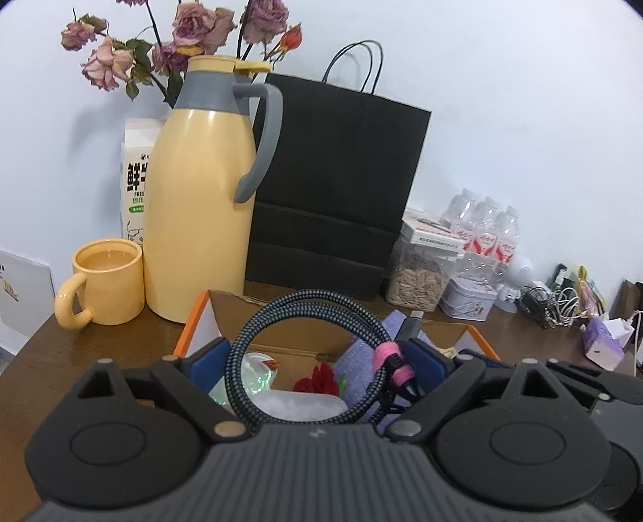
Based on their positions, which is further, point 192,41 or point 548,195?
point 548,195

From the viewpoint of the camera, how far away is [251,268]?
18.94 inches

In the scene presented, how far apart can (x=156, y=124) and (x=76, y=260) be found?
0.22m

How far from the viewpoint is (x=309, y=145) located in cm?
41.6

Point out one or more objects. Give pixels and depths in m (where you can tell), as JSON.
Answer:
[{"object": "milk carton", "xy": [135, 177], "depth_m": 0.344}, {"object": "coiled grey braided cable", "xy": [281, 317]}, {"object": "black paper bag", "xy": [338, 193], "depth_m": 0.443}, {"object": "tin", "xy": [466, 301], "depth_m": 0.503}, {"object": "yellow thermos jug", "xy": [201, 201], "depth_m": 0.290}, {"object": "seed jar", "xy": [418, 277], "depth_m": 0.486}]

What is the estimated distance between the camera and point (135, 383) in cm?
7.8

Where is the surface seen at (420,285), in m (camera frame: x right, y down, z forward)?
(0.172, 0.030, 0.492)

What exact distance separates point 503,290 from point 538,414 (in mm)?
683

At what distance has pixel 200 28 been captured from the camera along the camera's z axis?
0.24m

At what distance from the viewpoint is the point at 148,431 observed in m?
0.05

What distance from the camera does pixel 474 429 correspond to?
0.05 m

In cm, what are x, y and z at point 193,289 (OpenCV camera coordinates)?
(-14.6, 2.5, 32.8)

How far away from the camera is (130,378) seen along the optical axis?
0.08 metres

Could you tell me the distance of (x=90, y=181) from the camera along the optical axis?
50.0 cm

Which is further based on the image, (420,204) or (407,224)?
(420,204)

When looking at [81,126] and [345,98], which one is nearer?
[345,98]

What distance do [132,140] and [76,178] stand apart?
13.38 inches

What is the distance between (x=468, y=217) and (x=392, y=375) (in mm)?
528
